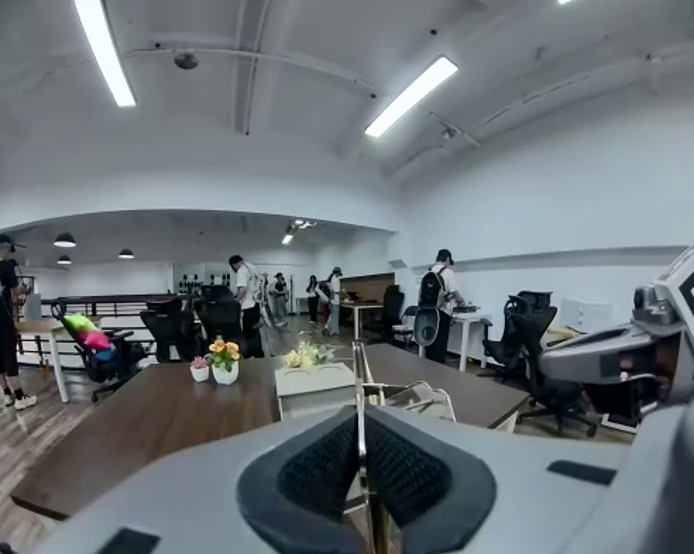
From the viewpoint of this photo, pixel [346, 205] is 11.0 ft away.
From the look of it, pixel [533, 182] is 5.8 ft from the camera.
Looking at pixel [256, 223] and pixel [179, 341], the camera sits closer to pixel [179, 341].
Of pixel [351, 394] and pixel [484, 152], the lower depth value goes to pixel [351, 394].
The depth of pixel [476, 167] is 7.9 ft.
A string stretched from pixel [256, 223] to pixel [179, 341] would measure 12.5 ft.
